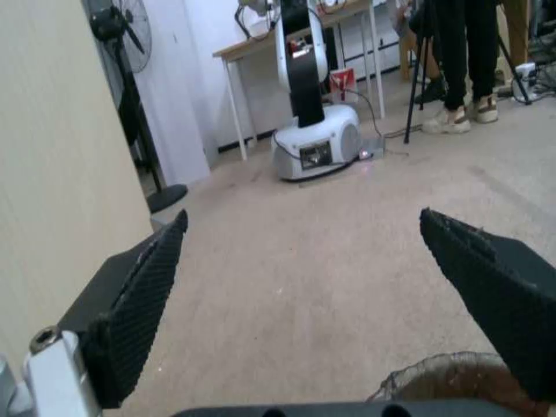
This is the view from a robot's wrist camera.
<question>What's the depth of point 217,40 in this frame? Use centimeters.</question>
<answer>Estimated at 263.9 cm.</answer>
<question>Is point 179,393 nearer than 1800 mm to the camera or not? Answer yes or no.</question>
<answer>Yes.</answer>
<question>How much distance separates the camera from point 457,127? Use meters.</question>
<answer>Its depth is about 1.615 m.</answer>
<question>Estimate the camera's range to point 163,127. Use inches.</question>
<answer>91.7 in.</answer>
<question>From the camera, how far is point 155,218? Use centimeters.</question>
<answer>194.1 cm from the camera.</answer>
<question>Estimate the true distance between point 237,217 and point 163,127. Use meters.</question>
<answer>That's roughly 1.208 m.</answer>
